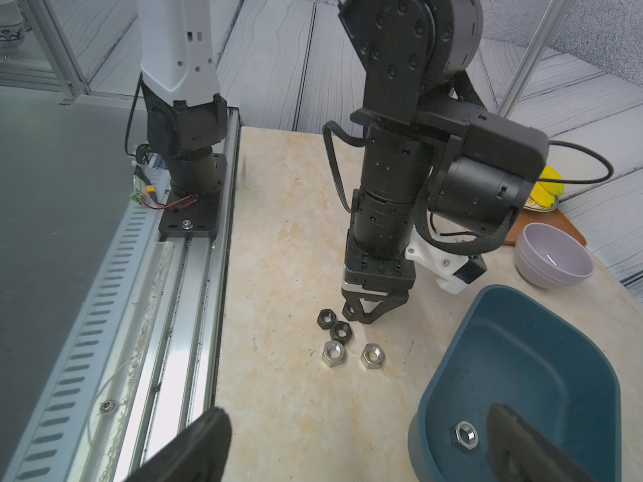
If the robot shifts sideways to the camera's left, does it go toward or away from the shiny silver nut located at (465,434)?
away from
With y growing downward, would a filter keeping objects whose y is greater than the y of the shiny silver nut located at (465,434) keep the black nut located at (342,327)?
no
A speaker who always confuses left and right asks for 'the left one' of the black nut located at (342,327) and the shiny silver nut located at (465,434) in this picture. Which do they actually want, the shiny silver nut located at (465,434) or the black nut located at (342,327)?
the shiny silver nut
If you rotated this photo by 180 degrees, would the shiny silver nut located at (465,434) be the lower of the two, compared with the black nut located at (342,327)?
no
